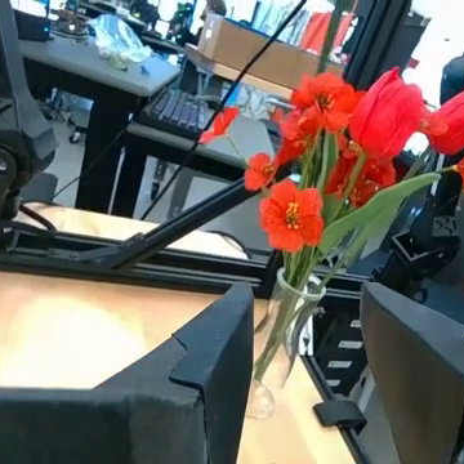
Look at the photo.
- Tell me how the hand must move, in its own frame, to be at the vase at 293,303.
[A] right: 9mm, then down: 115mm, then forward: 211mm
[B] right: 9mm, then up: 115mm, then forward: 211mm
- A
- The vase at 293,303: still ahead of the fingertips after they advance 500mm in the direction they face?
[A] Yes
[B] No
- B
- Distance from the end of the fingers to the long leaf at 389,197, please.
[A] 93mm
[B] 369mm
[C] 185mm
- C
